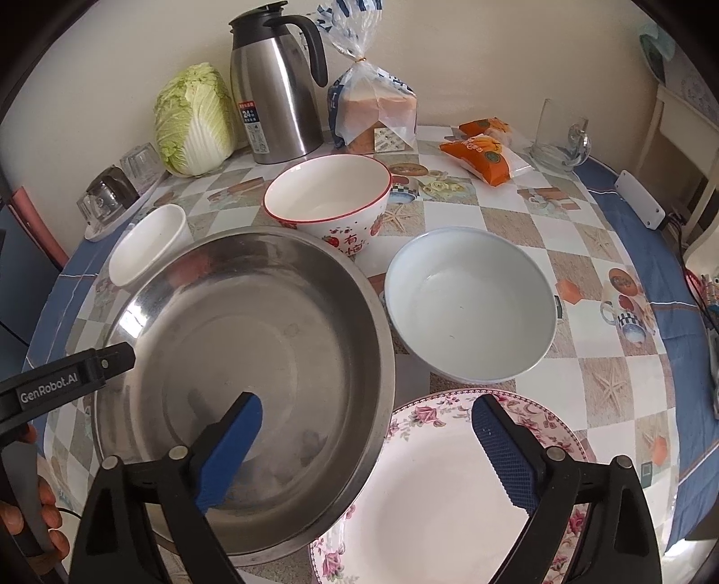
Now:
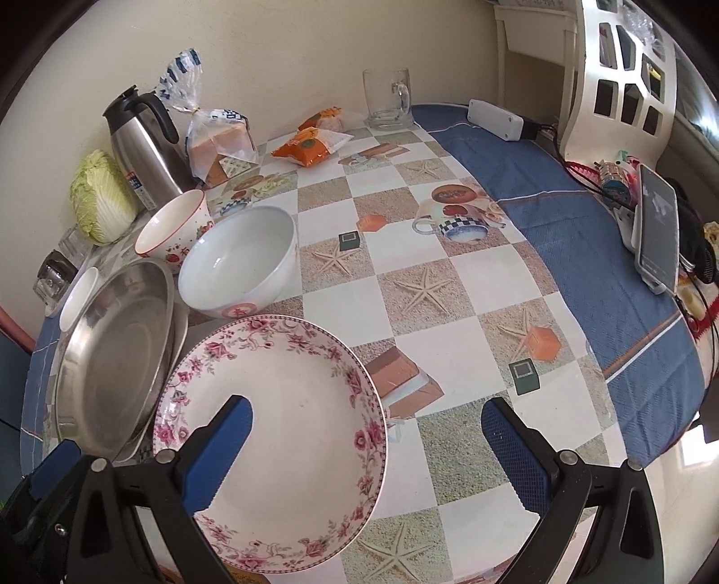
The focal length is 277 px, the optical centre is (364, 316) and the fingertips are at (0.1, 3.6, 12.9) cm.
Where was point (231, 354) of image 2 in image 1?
[439, 421]
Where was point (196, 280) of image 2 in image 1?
[397, 297]
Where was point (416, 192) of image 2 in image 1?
[598, 268]
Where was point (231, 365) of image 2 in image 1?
[434, 434]
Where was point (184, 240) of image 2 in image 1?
[359, 226]
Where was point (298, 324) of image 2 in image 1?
[541, 412]
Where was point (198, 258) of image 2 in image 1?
[403, 268]
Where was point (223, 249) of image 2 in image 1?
[429, 267]
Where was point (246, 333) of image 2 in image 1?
[471, 403]
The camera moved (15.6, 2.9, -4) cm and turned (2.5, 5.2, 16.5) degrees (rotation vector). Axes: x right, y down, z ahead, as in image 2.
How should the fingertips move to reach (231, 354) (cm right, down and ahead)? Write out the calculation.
In image 1: (439, 421)
Lens distortion: too large to triangulate
Estimated depth ≈ 20.0 cm
Right of the camera ≈ -10.6 cm
Down from the camera ≈ 3.0 cm
From the fingertips = (right, down, depth) - fingertips = (-10.6, 3.0, 20.0) - (0.1, 3.6, 12.9) = (-10.7, -0.6, 7.1) cm
Between the fingers? no
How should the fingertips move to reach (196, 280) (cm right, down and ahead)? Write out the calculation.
In image 1: (397, 297)
Lens distortion: too large to triangulate
Estimated depth ≈ 21.3 cm
Right of the camera ≈ -15.0 cm
Down from the camera ≈ -3.2 cm
From the fingertips = (right, down, depth) - fingertips = (-15.0, -3.2, 21.3) - (0.1, 3.6, 12.9) = (-15.1, -6.8, 8.4) cm
Between the fingers? no
